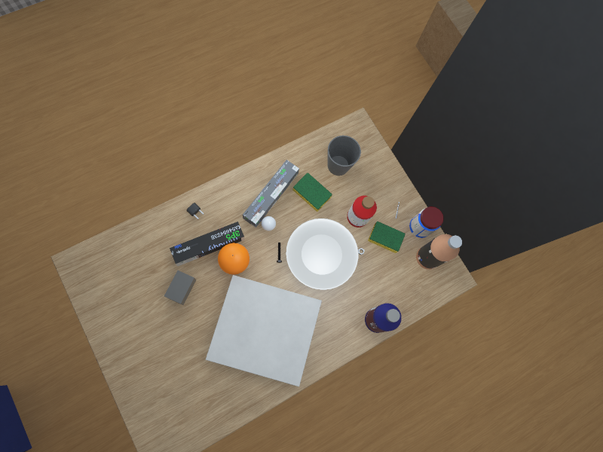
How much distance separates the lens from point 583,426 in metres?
2.044

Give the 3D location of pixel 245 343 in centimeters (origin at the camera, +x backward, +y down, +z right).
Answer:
(-114.1, 29.1, -13.9)

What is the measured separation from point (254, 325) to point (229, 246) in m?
0.210

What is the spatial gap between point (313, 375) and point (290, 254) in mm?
319

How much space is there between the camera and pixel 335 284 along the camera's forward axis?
1.228m

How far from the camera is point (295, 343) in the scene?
1151 mm

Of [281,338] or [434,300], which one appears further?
[434,300]

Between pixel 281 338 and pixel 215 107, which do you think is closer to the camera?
pixel 281 338

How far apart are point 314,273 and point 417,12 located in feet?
6.442

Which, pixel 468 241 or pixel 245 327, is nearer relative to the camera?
pixel 245 327

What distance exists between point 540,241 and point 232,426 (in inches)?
42.06

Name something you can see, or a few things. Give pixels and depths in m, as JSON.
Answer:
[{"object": "block", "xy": [180, 287], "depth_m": 1.169}, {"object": "box", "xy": [264, 331], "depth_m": 1.153}, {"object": "bottle", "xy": [362, 211], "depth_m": 1.189}, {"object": "jar", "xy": [426, 221], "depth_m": 1.203}]

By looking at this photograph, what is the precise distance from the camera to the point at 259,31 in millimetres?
2446

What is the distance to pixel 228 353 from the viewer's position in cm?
113.1

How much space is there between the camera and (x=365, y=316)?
1218 millimetres

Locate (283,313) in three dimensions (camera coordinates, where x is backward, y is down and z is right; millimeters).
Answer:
(-1168, 223, -47)

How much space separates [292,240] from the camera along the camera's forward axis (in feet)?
4.100

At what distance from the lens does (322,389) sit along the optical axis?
6.544 ft
